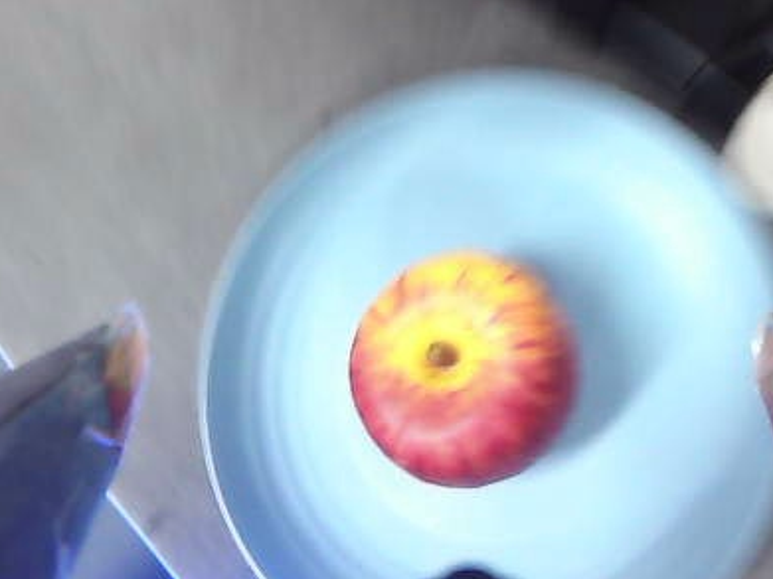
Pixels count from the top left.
To centre the blue plate near (645, 514) in the shot, which way should the camera pan, right or left?
Answer:
right
If the camera rolled a half turn around its lens axis, which side of the image would the blue plate near (645, 514) be on, left or right?
Answer:
left
